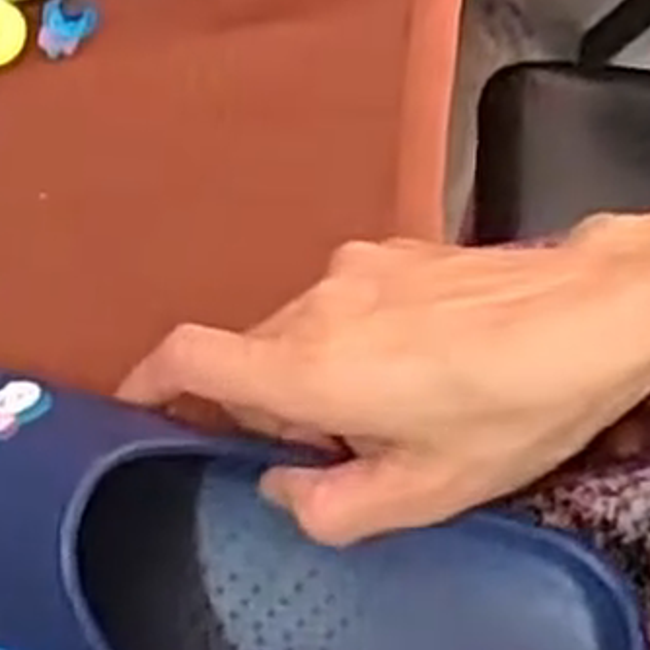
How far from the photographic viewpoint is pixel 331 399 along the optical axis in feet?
1.300

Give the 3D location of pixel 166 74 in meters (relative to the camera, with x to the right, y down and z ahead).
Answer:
(-0.057, -0.090, 0.536)

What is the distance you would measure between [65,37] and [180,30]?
0.041m

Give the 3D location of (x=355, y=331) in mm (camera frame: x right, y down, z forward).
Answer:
(8, 2, 401)

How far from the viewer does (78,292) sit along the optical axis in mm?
510

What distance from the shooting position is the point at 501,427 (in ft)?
1.301

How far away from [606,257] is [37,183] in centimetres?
21.4

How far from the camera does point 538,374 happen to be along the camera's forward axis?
0.392 metres

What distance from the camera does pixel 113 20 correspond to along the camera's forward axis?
1.757 feet

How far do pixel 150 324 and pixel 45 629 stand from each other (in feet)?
0.406

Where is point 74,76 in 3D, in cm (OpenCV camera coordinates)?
(-8.9, -8.8, 53.1)

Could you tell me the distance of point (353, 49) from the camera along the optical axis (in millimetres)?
542

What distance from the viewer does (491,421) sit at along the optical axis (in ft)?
1.300

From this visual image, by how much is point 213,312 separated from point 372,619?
4.74 inches

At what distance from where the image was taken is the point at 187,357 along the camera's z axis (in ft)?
1.368

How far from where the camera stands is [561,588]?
450 mm
